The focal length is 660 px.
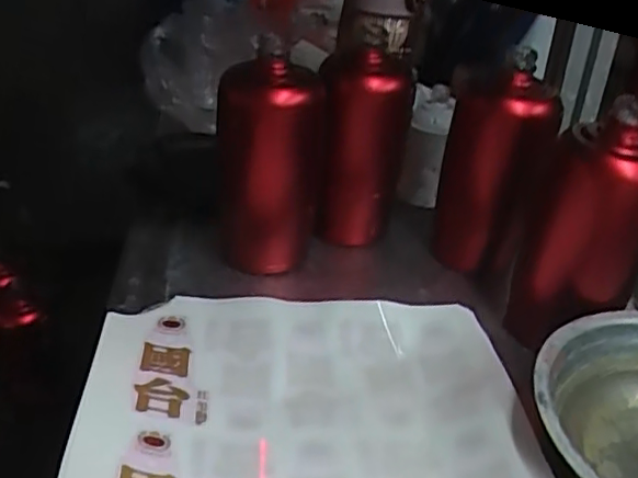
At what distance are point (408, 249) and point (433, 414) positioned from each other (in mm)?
216

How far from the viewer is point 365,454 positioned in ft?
1.329

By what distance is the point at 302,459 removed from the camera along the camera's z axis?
0.398m

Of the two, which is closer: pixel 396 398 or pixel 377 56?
pixel 396 398

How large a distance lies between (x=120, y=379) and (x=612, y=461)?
0.995ft

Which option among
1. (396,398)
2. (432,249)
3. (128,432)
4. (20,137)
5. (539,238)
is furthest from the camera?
(20,137)

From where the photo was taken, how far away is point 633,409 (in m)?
0.440

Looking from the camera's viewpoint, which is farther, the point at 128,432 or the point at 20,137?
the point at 20,137

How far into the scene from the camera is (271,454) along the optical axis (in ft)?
1.308

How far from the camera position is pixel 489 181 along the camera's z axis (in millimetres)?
567

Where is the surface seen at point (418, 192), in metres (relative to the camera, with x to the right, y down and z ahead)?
(0.100, -0.047, 0.670)

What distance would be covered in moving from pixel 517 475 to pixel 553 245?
0.580 ft

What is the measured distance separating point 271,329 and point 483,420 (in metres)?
0.158

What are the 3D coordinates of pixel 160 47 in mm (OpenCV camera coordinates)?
(-182, -220, 765)

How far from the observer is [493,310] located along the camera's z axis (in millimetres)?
538

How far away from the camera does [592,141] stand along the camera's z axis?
1.455 ft

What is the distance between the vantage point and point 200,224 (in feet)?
2.190

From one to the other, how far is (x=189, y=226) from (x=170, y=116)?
18.9cm

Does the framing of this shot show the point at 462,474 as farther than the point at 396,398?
No

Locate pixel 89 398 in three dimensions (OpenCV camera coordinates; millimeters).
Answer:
(-129, 90, 373)

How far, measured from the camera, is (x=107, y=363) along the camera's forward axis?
0.407 metres

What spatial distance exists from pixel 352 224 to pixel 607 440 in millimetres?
287

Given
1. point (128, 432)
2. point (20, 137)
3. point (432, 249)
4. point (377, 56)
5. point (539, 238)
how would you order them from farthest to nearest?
point (20, 137)
point (432, 249)
point (377, 56)
point (539, 238)
point (128, 432)
